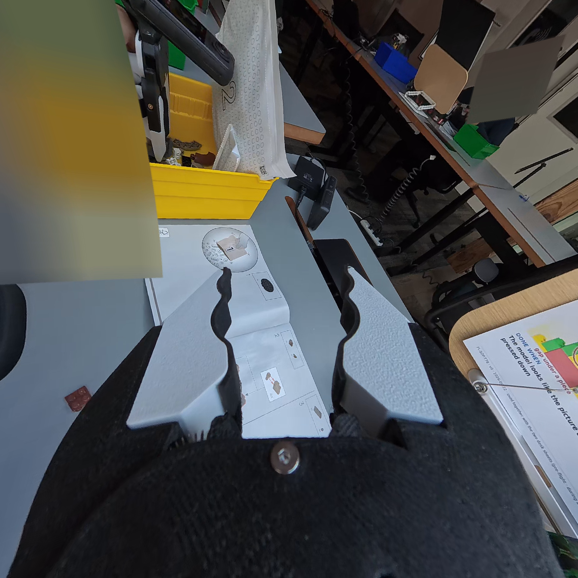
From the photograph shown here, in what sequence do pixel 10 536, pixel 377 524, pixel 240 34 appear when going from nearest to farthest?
pixel 377 524, pixel 10 536, pixel 240 34

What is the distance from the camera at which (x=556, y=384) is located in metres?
0.24

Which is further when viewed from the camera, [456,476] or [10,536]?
[10,536]

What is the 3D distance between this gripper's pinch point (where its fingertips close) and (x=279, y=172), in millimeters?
221

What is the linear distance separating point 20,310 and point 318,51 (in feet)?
14.96

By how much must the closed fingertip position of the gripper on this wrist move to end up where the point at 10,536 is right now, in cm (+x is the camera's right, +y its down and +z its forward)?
(-20.0, 19.2, 2.2)

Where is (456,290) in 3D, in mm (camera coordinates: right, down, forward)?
(811, 8, 1172)

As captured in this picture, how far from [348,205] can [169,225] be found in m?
1.97

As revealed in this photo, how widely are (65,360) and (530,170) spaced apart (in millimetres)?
4807

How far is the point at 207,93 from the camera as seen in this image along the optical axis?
0.41 meters

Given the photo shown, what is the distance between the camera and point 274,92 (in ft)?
0.94

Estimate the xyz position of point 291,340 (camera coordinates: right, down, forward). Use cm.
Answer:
(0.3, 7.6, 35.4)

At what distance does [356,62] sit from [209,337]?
244.6cm

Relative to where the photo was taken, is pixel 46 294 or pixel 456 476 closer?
pixel 456 476

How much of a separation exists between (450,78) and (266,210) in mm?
1743

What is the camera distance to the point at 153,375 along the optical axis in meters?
0.07

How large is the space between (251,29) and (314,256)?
1.069ft

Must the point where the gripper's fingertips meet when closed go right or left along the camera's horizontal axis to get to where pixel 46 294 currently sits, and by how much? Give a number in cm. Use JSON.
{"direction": "left", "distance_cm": 25.3}

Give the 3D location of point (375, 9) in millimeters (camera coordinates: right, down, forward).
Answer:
(1280, -4114, 3573)

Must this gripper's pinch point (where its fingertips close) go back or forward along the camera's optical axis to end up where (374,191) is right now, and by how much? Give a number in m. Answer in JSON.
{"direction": "forward", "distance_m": 2.079}

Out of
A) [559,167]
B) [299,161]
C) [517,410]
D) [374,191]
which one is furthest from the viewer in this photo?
[559,167]

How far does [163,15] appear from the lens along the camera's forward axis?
251mm

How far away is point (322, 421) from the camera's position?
0.32 meters

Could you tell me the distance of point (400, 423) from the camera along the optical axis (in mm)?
60

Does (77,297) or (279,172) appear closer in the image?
(77,297)

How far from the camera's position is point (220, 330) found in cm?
10.2

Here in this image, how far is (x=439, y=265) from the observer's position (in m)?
2.29
